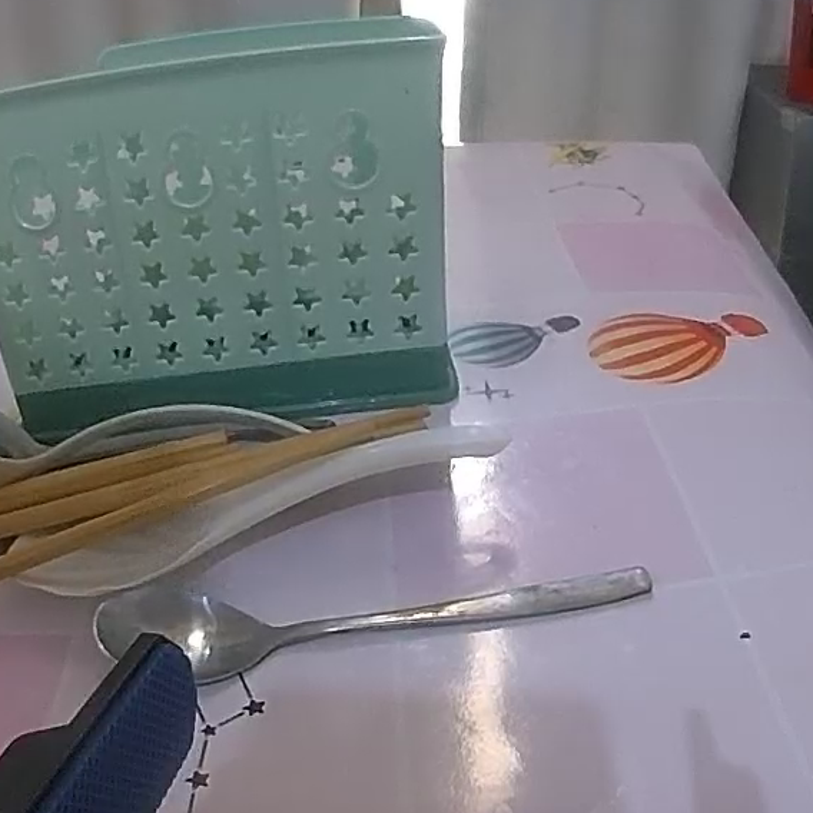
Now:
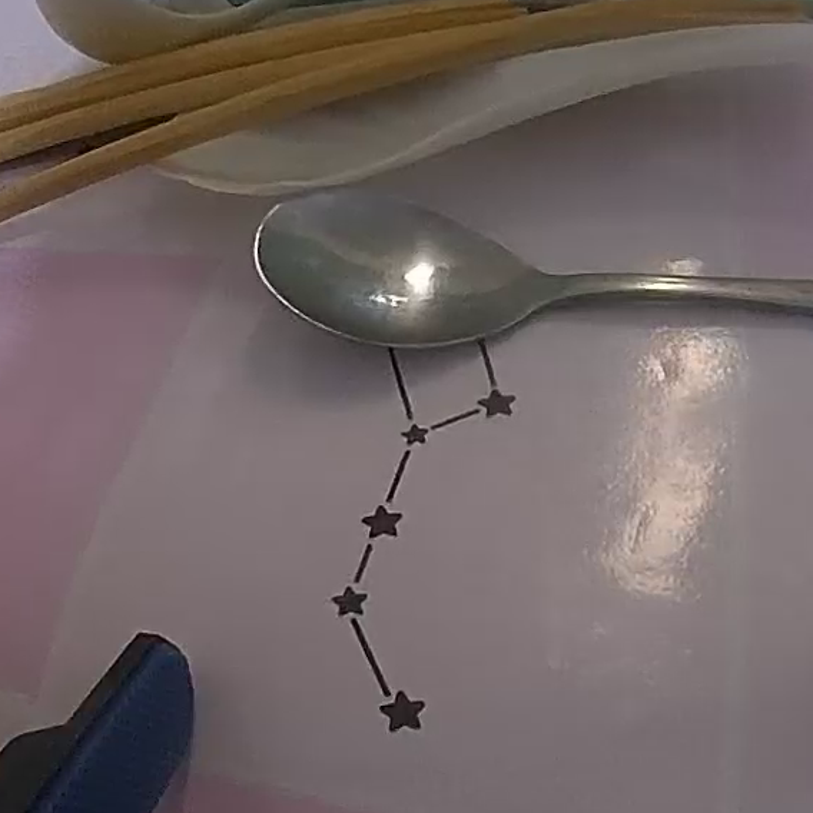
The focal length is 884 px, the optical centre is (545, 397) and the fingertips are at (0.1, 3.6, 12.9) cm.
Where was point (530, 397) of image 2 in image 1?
[272, 700]
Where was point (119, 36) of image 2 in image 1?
out of view
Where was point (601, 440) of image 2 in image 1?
[320, 716]
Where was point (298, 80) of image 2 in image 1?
[105, 518]
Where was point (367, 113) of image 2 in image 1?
[150, 532]
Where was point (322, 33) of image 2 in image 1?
[109, 471]
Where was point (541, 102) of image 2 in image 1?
[259, 513]
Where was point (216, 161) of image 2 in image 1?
[57, 572]
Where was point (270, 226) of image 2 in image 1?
[100, 615]
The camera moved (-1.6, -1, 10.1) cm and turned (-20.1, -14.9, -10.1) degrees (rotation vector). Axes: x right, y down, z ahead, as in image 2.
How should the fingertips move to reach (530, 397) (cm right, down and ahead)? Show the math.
Match in image 1: (272, 700)
Lens distortion: too large to triangulate
Depth ≈ 14.9 cm
Right of the camera = (x − centre x) × depth ÷ focal length = (530 − 545) × 14.9 ÷ 884 = -0.3 cm
Down from the camera = (y − centre y) × depth ÷ focal length = (397 − 397) × 14.9 ÷ 884 = 0.0 cm
Offset = (right, down, depth) − fingertips = (-0.3, 0.0, 14.9) − (0.1, 3.6, 12.9) = (-0.4, -3.6, 2.0) cm
Is that point where the fingertips would close? no
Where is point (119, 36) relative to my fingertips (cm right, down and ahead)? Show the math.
Match in image 1: out of view, so can't triangulate
Depth ≈ 19.2 cm
Right of the camera ≈ -10.8 cm
Down from the camera ≈ -9.2 cm
Offset = (right, down, depth) − fingertips = (-10.8, -9.2, 19.2) − (0.1, 3.6, 12.9) = (-10.9, -12.8, 6.3) cm
Is that point where the fingertips would close? no
